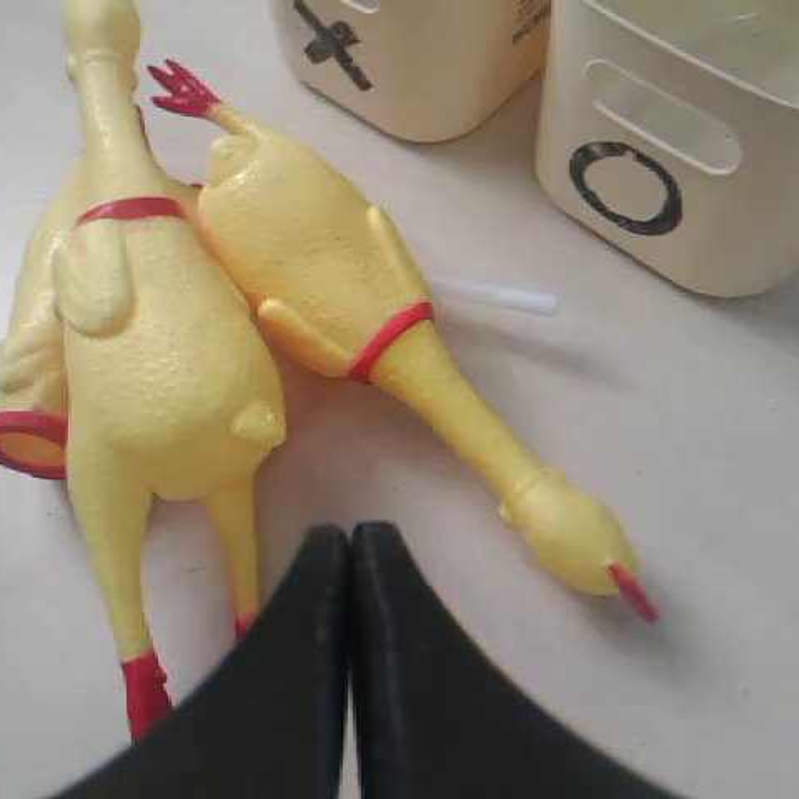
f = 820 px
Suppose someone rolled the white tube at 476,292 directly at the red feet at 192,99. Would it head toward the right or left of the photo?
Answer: left
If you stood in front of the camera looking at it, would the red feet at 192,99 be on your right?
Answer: yes
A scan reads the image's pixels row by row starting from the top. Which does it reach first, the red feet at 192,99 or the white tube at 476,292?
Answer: the red feet
